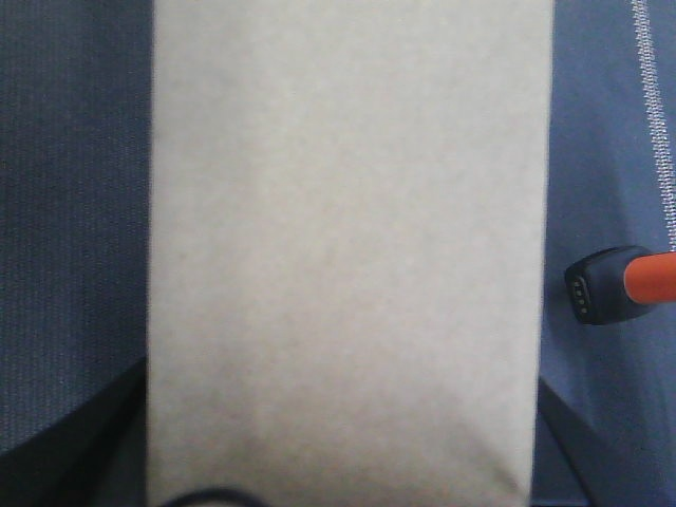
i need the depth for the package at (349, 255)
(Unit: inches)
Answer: 2.7 inches
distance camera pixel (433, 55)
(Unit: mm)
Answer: 69 millimeters
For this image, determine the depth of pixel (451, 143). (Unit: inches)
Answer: 2.7 inches
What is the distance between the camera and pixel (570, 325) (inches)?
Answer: 14.8 inches
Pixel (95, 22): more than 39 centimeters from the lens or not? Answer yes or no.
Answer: no
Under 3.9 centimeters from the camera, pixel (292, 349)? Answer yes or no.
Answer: no
